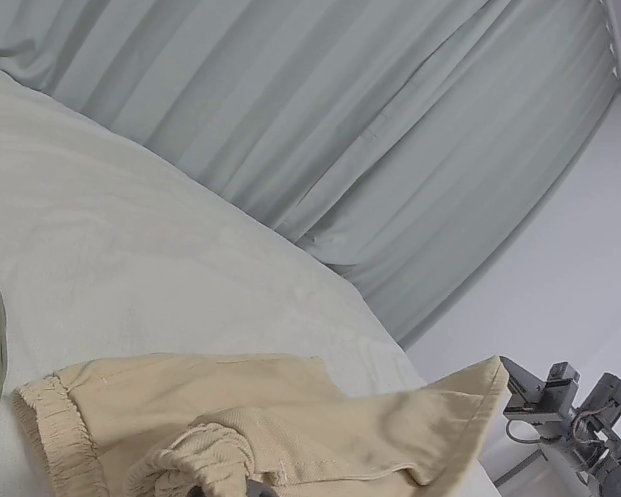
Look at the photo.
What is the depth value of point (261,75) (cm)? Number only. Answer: 104.7
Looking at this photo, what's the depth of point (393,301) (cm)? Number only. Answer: 199.1
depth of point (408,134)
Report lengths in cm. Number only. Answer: 140.3
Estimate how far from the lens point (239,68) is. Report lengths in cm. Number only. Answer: 100.2
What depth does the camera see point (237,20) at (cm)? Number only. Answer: 93.0
